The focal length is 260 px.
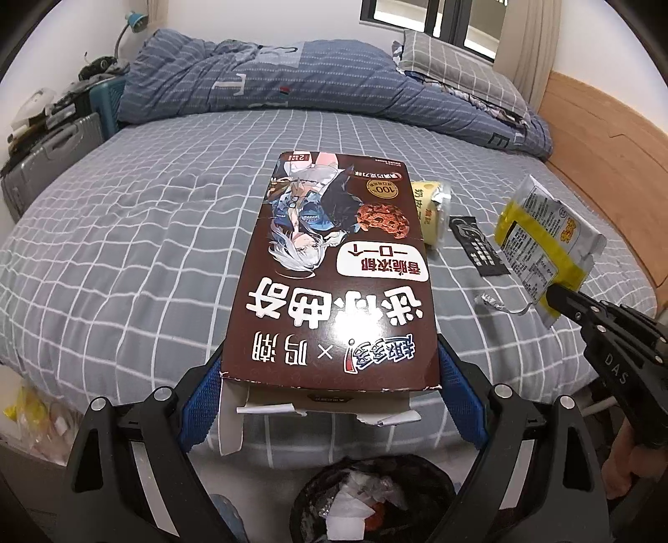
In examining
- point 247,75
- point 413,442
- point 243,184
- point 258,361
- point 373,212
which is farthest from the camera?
point 247,75

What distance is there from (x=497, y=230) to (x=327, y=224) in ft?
0.571

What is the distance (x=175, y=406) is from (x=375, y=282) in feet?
0.306

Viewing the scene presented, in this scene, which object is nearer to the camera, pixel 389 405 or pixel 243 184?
pixel 389 405

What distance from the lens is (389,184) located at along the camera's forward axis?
149 millimetres

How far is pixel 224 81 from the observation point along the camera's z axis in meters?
0.666

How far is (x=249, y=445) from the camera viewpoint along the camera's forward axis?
0.156 m

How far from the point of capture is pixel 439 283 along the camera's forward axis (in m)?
0.256

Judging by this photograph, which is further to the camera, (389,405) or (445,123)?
(445,123)

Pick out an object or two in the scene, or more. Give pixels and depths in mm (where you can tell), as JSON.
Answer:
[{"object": "wrapper", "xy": [539, 242], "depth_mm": 155}, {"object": "brown cookie box", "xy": [334, 272], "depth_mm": 114}, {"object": "small foil scrap", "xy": [491, 302], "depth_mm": 242}, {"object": "black trash bin", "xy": [376, 497]}]

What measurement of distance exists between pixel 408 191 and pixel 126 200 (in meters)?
0.418

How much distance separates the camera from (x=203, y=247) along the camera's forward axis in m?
0.251

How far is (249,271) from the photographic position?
0.369 ft

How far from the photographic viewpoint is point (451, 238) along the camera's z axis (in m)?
0.325

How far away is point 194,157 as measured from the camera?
437 millimetres

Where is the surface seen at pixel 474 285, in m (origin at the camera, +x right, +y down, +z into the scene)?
(0.163, 0.012, 0.261)

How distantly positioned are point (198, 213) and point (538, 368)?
451mm

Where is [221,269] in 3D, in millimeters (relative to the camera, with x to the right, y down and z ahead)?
(-106, -5, 232)
